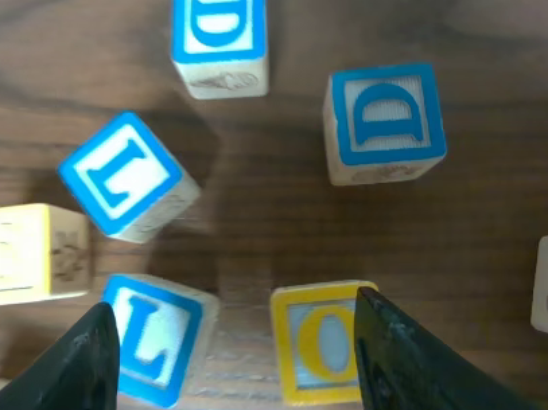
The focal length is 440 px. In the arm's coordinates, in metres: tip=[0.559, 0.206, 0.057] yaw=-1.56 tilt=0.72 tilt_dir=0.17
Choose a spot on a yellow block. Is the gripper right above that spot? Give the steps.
Yellow block: at (306, 305)
Where the gripper would land: (245, 323)
Error right in the image ≈ 0.019 m
Error up in the image ≈ 0.007 m
Image right, in the arm's axes = (cos(yaw), sin(yaw)) = (cos(-1.56), sin(-1.56)) = (0.011, -1.000)
Image up, in the arm's axes = (-sin(yaw), cos(yaw)) = (1.000, 0.011)
Move = error right × image right + error up × image up = 0.019 × (0.011, -1.000) + 0.007 × (1.000, 0.011) = (0.007, -0.019) m
New position = tip + move = (0.559, 0.206) + (0.007, -0.019) = (0.566, 0.187) m
Distance to move = √(0.007² + (-0.019)²) = 0.02025 m
Lined up (within 0.02 m)? 0.02025 ≥ 0.02, so no
